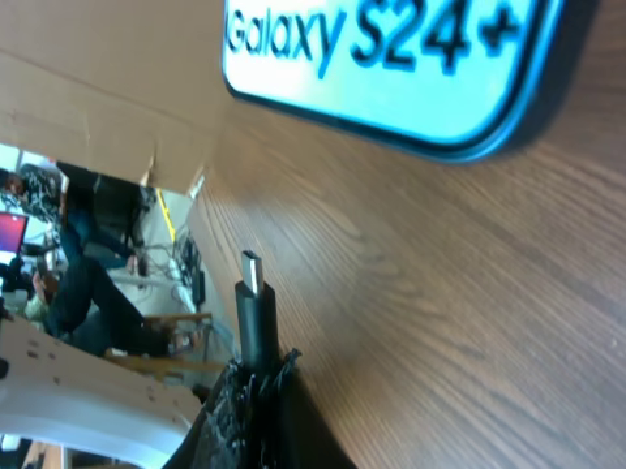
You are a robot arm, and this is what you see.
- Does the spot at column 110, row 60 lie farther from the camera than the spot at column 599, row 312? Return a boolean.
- True
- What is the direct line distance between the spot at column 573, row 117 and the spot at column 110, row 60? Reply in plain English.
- The distance is about 26.2in.
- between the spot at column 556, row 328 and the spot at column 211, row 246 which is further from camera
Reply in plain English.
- That's the spot at column 211, row 246.
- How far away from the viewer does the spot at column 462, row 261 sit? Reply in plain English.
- Its depth is about 15.4in.
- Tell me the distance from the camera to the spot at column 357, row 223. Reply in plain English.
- It's roughly 19.6in from the lens.
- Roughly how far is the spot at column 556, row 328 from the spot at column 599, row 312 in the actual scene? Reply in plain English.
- I'd say 1.2in.
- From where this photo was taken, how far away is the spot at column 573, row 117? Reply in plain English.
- I'd estimate 13.5in.
